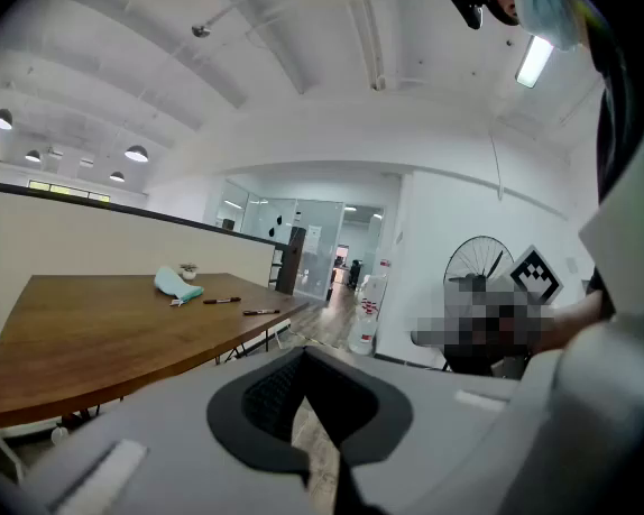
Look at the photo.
> I wonder if the surface at column 394, row 178 is further away from the camera than the surface at column 294, row 181.
No
> For this image, is the camera closer to the surface at column 325, row 275 or not, when compared with the pouch at pixel column 177, row 282?
No
> Need depth of the surface at column 211, row 242 from the camera. Measure in centimetres.
85 cm
> Assess if the surface at column 295, row 325 is at a larger distance from the camera than the surface at column 346, row 263.
No
